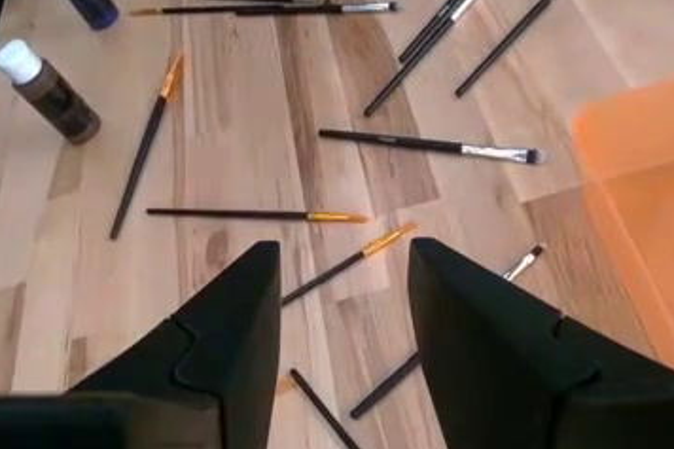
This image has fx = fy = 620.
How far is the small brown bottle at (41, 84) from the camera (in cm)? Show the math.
Physical span ≈ 10.3 cm
Edge pixels: (3, 47), (94, 135)
Span in the image = √((94 - 3)² + (135 - 47)²) = 127 px
Depth = focal length × physical span / span in the image = 620 × 10.3 / 127 = 50.3 cm
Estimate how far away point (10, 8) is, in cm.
69.9
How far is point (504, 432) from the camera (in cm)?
7.0
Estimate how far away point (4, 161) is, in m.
0.545
